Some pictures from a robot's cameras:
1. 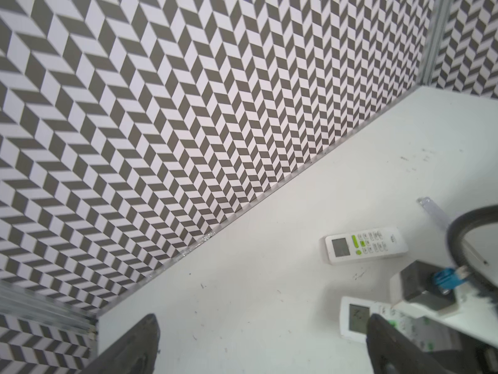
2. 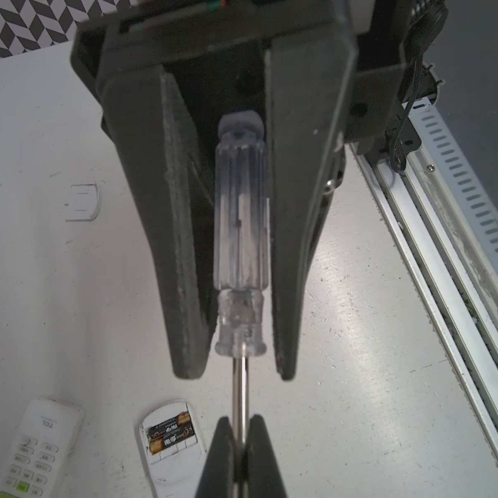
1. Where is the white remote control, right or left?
left
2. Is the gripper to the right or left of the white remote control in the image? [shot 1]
left
